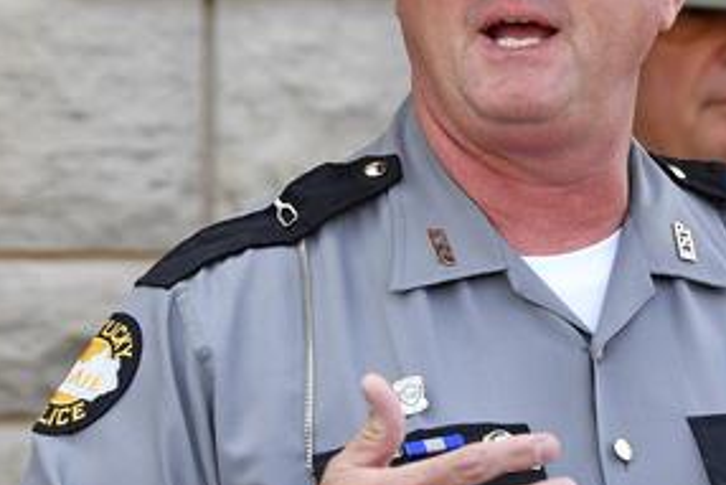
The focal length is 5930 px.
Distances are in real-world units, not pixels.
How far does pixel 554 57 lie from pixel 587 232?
0.32 metres

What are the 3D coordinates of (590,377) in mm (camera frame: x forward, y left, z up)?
(6483, -248, -147)

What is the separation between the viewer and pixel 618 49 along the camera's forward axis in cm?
664

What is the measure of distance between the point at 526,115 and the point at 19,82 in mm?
3858

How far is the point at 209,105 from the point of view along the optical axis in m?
10.5

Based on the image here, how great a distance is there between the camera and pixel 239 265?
21.1 ft

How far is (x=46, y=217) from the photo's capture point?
1029cm

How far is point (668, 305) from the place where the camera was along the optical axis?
6.71m

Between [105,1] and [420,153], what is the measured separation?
3.69m

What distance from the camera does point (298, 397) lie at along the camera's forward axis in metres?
6.21

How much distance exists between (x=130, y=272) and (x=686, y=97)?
133 centimetres

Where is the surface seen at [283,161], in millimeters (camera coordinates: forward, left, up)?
(10539, 142, 144)

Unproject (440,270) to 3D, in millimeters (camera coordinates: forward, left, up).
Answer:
(6517, -85, -31)

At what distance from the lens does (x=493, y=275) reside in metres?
6.57

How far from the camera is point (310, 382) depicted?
20.5 feet

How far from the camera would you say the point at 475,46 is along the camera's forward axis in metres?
6.50

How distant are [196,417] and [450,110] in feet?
2.05

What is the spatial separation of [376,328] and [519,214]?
34cm
